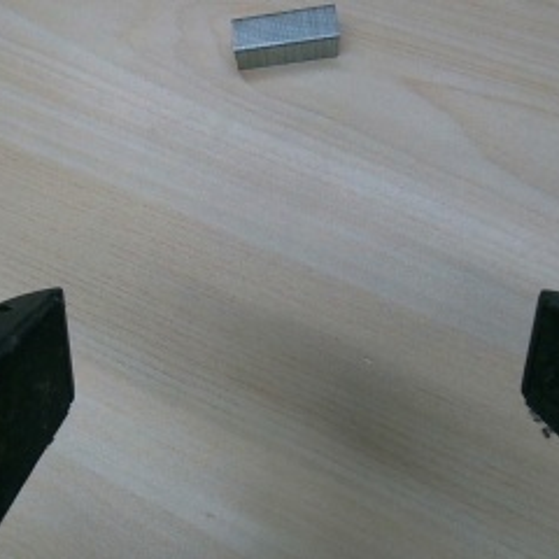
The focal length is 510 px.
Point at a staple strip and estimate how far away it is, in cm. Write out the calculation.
Position in the image: (285, 36)
Edge pixels: (231, 45), (337, 30)
Size in pixels = √((337 − 231)² + (45 − 30)²) = 107 px
True size ≈ 3.4 cm
Depth = focal length × true size ÷ size in pixels = 510 × 3.4 ÷ 107 = 16.2 cm
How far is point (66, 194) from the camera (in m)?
0.167
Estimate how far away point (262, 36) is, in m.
0.161
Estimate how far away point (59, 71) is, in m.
0.179
